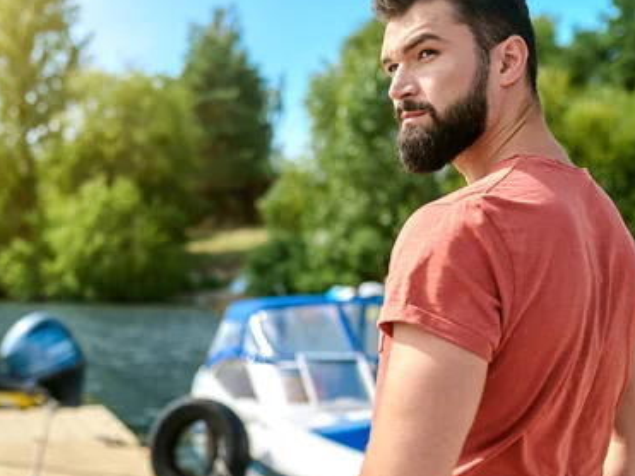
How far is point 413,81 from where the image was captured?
155cm

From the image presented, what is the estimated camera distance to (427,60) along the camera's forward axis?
154 cm

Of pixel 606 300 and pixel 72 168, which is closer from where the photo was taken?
pixel 606 300

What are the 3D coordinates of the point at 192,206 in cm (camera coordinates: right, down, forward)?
(-601, -152, 4453)

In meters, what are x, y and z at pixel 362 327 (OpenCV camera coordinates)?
(0.45, 0.92, 9.58)

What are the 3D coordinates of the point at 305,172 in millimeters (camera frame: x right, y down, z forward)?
(-494, -2668, 37799)

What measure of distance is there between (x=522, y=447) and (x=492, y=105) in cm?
55

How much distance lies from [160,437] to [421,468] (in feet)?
23.1

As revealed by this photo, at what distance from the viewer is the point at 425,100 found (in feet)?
5.06

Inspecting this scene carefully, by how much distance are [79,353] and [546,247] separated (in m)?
11.1

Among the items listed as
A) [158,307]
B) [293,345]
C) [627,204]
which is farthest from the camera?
[158,307]

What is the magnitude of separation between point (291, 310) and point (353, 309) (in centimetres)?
66

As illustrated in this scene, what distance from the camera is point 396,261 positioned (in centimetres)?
135

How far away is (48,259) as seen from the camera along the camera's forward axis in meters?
40.3

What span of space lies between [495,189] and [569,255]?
0.15 metres

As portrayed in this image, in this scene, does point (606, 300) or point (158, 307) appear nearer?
point (606, 300)

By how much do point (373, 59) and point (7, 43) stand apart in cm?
2051

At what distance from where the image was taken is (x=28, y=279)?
39.6m

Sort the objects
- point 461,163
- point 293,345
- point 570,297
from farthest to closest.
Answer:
point 293,345
point 461,163
point 570,297

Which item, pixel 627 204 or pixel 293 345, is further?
pixel 627 204

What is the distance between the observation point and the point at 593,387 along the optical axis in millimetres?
1549

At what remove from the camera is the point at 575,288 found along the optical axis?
4.56ft

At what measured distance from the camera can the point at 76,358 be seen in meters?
11.7
